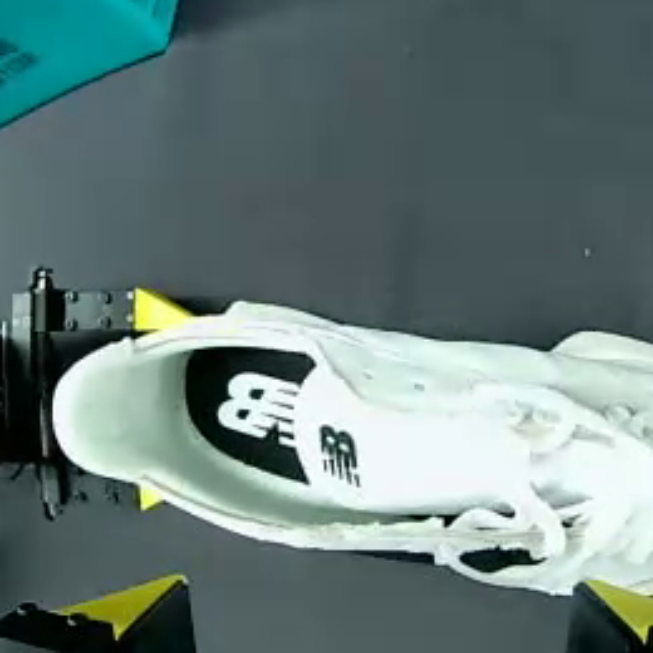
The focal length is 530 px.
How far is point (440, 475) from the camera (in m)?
0.161
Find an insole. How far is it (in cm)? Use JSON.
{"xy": [269, 418], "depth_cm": 22.1}
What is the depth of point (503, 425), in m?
0.149
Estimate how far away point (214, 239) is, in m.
0.268
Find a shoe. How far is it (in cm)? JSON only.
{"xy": [548, 455], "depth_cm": 14.9}
